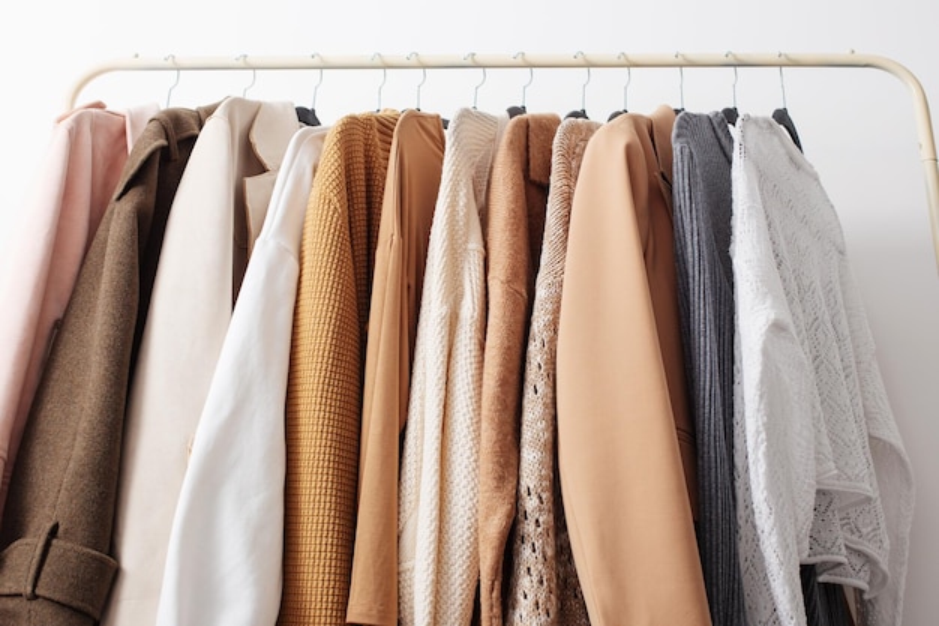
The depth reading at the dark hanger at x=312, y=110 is 1.56 meters.
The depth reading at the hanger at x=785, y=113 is 1.51 meters.
